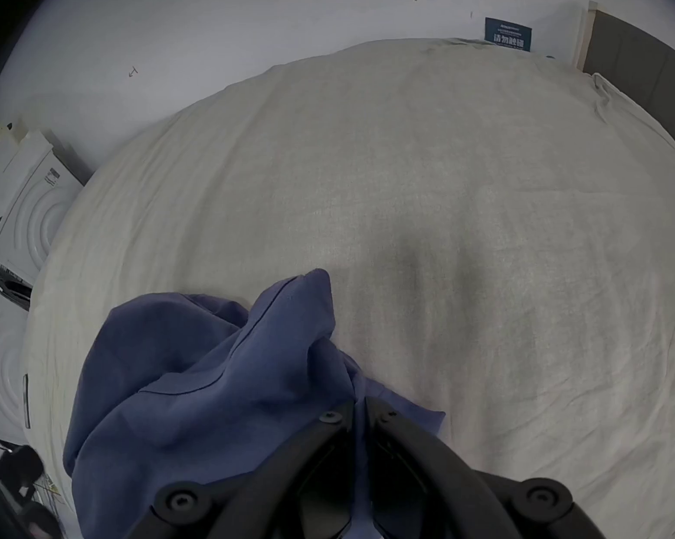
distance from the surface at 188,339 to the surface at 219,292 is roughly 0.056 m
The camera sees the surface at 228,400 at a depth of 0.103 m.
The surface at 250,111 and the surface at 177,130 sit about 0.278 m from each other.
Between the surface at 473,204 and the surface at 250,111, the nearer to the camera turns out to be the surface at 473,204.
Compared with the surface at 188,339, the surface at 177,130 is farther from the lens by 0.343 m.
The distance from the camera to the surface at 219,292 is 0.185 m.
